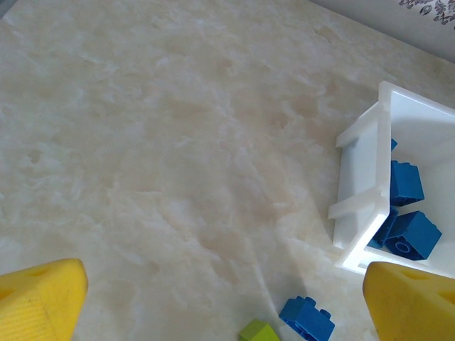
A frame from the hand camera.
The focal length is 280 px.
> If a tool sweeps the lime green lego located at (258, 330) leftward in the camera image, does the lime green lego located at (258, 330) get closer to the small blue lego located at (407, 191)?
No
> Looking through the camera, which side of the small blue lego located at (407, 191) does the lime green lego located at (258, 330) sit on, left or right?
Left
